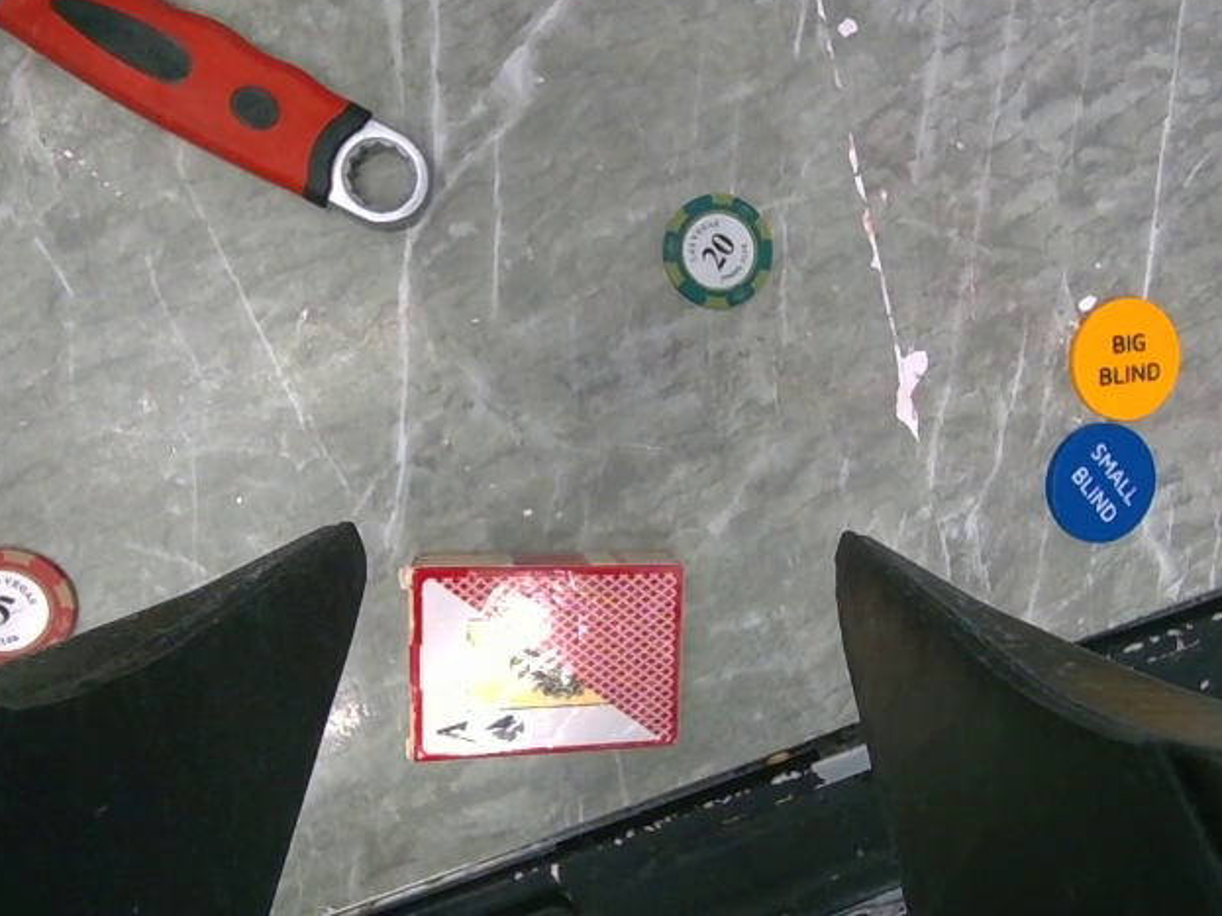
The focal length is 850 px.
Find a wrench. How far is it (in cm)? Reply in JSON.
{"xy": [155, 53], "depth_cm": 24.8}
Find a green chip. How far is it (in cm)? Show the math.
Pixel: (714, 248)
Edge pixels: (718, 195), (718, 308)
Apparent size = 308 - 195 = 113 px
Actual size ~ 4.0 cm
Depth = focal length * actual size / apparent size = 850 * 4.0 / 113 = 30.1 cm
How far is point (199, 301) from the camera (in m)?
0.270
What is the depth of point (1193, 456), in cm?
35.0
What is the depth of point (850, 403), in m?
0.318
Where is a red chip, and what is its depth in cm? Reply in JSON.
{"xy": [4, 597], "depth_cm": 26.5}
